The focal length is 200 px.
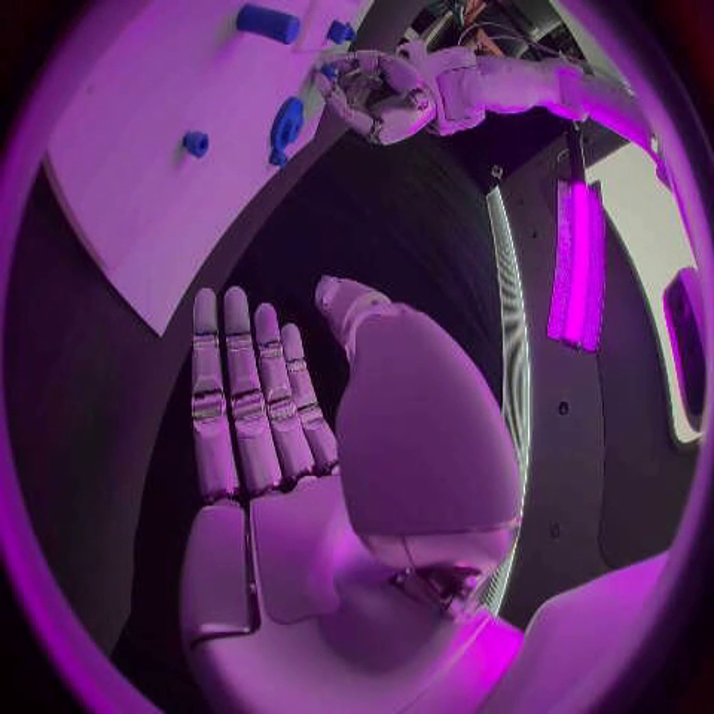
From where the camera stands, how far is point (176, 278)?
14.9 centimetres

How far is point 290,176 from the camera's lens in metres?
0.340

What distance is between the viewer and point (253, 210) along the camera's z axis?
0.271 m

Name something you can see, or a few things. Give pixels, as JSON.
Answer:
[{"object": "board", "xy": [211, 89]}]

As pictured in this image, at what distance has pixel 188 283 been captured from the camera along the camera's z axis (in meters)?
0.175

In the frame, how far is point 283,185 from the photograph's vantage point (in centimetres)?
33.2

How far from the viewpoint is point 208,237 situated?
17.5 centimetres

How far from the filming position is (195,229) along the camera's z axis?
0.473 feet

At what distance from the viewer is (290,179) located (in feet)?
1.145
